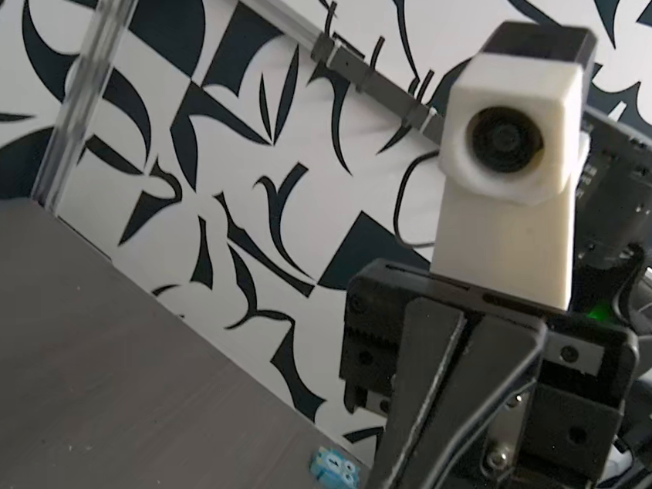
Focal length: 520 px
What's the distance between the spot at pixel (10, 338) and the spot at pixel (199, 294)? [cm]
They're about 31.6 cm apart.

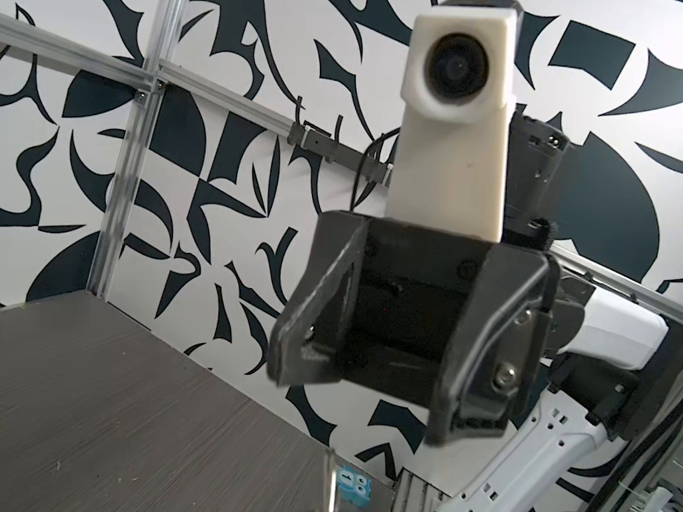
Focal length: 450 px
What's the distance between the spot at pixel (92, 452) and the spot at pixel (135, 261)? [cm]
They're about 46.0 cm apart.

